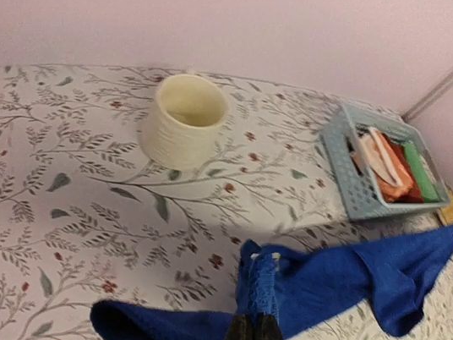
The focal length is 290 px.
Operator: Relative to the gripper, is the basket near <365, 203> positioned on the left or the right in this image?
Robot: right
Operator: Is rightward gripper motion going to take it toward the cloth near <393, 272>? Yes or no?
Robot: Yes
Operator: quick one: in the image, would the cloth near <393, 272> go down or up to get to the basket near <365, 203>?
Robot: up
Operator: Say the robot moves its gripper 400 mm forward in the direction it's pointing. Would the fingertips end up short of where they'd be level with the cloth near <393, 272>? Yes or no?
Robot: No
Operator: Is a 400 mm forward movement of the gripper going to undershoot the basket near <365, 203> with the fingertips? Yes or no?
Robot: No
